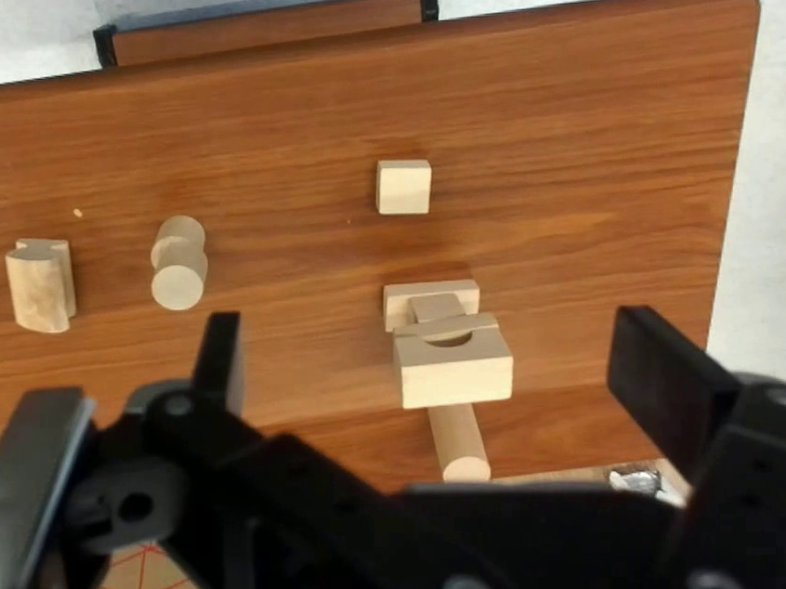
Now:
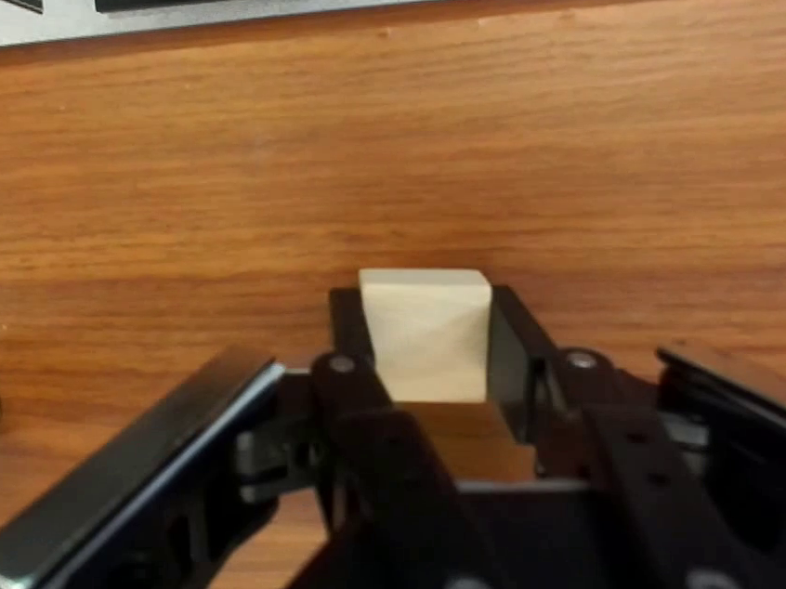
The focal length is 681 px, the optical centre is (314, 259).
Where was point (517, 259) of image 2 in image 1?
[445, 143]
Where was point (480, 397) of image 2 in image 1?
[426, 211]
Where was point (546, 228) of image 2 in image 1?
[455, 129]
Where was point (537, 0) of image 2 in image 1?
[450, 30]
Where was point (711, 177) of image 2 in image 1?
[521, 103]
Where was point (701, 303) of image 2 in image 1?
[518, 155]
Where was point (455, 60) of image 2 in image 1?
[416, 60]
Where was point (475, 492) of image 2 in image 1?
on the gripper
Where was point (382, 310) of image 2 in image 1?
[387, 180]
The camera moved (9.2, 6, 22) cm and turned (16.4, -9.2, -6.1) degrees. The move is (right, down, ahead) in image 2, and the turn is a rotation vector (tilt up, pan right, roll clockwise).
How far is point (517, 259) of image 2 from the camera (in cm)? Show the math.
Same point in image 1: (445, 143)
Lens distortion: small
Without the rotation = (445, 143) rotated by (-16.4, 9.2, 6.1) degrees = (564, 360)
Parallax in y = 360 − 259 = 101 px
Pixels from centre = 360 − 259 = 101 px
Depth = (focal length × move down − pixels from centre × move ahead) / parallax = (681 × 6 − 101 × 22) / 101 = (4086 − 2222) / 101 = 1864 / 101 = 18.5 cm
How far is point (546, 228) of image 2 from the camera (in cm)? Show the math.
Same point in image 1: (455, 129)
Lens distortion: small
Without the rotation = (455, 129) rotated by (-16.4, 9.2, 6.1) degrees = (576, 347)
Parallax in y = 347 − 228 = 119 px
Pixels from centre = 347 − 259 = 88 px
Depth = (focal length × move down − pixels from centre × move ahead) / parallax = (681 × 6 − 88 × 22) / 119 = (4086 − 1936) / 119 = 2150 / 119 = 18.1 cm
